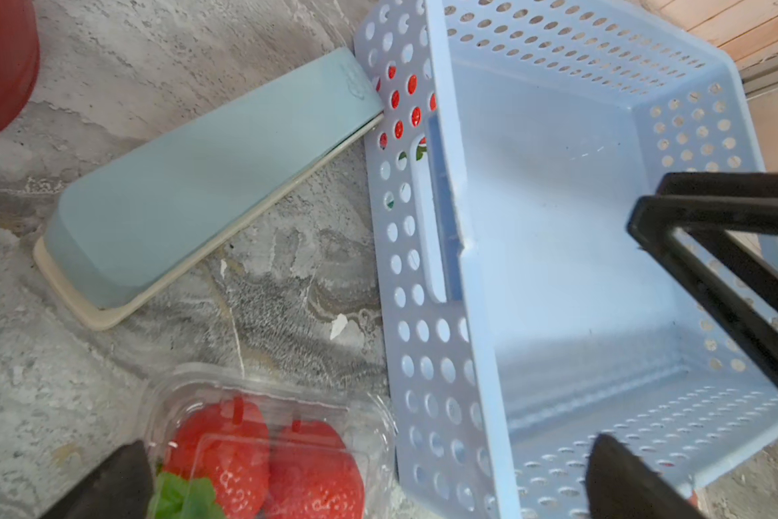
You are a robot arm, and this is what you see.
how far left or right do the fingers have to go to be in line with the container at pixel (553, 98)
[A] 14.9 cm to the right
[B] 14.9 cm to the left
A
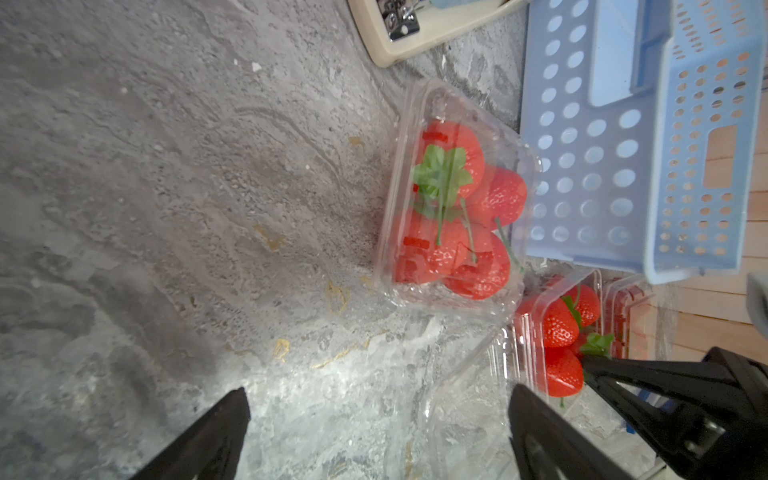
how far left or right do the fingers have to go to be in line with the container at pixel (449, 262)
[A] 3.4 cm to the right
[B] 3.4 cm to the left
A
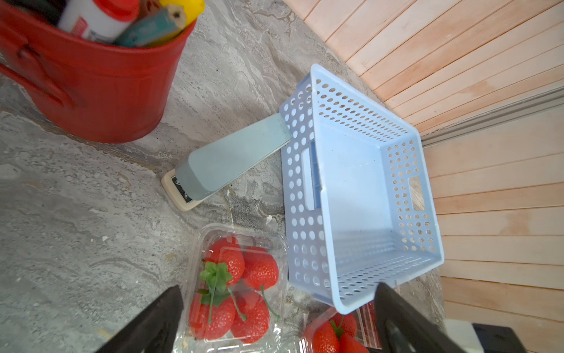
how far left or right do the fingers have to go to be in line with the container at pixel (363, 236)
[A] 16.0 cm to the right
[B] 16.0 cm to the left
A
